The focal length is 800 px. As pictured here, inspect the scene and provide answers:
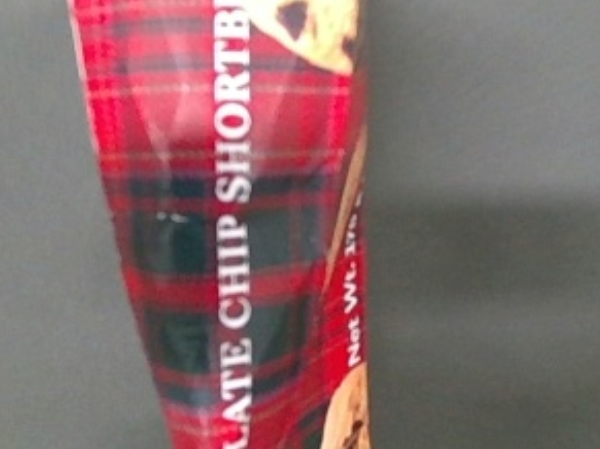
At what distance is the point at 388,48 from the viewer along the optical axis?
0.24 m

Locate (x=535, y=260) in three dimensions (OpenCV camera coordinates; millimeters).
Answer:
(74, 11, 249)

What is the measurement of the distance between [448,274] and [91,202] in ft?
0.37

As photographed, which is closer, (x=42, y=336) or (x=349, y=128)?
(x=349, y=128)

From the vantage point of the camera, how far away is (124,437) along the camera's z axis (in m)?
0.27

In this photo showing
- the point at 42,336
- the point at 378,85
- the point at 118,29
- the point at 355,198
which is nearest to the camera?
the point at 118,29

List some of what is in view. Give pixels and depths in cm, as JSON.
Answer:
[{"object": "carton", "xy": [217, 182], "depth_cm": 9.3}]

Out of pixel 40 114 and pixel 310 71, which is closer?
pixel 310 71

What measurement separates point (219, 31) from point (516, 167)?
17.0 cm

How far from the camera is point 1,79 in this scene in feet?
0.79

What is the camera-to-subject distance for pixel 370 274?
0.824 feet

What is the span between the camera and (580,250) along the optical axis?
24.8cm

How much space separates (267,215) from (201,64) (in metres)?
0.02

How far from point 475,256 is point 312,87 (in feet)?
0.54

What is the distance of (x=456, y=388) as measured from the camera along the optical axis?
0.26 m

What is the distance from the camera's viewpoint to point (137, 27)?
0.09m

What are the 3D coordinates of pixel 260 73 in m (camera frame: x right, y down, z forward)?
(-0.004, -0.017, 0.092)

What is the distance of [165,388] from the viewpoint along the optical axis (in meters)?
0.10
